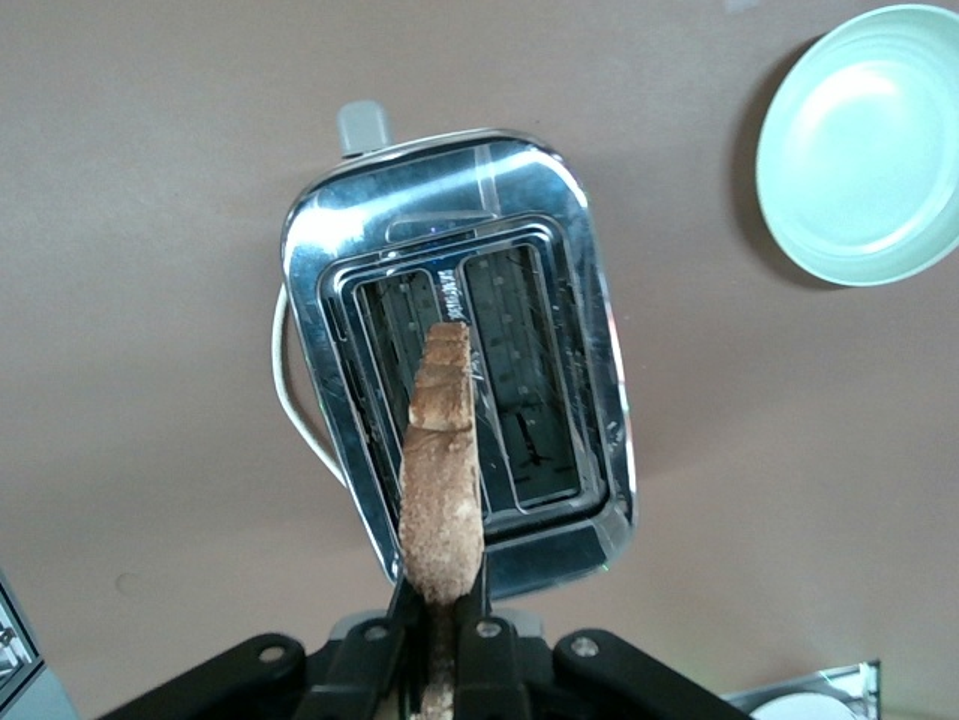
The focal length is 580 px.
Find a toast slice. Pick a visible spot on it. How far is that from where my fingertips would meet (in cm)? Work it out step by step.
Where the fingertips would meet: pixel (447, 586), depth ~ 16.4 cm
Toast slice: pixel (442, 480), depth ~ 13.8 cm
Forward = object depth - fingertip depth = 13.8 - 16.4 = -2.6 cm
Right of the fingertips ~ 0.0 cm
Down from the fingertips ~ -3.5 cm
Total distance = sqrt(forward**2 + right**2 + down**2) = sqrt((-2.6)**2 + 0.0**2 + (-3.5)**2) = 4.4 cm
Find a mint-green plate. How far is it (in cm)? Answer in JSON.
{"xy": [868, 143], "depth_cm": 44.7}
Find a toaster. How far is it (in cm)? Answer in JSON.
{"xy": [522, 375], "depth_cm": 29.8}
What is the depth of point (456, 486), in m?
0.138
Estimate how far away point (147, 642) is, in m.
0.519
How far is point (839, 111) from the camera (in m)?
0.438
